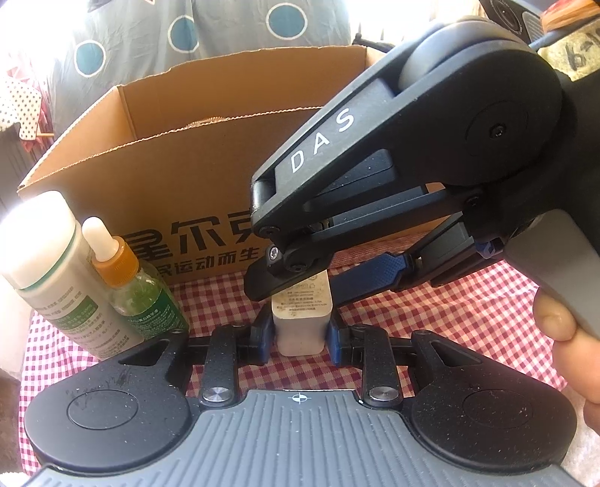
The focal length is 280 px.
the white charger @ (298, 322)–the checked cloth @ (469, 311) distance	13.3 cm.
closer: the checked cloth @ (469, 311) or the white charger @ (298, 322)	The white charger.
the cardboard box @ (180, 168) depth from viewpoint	10.6 cm.
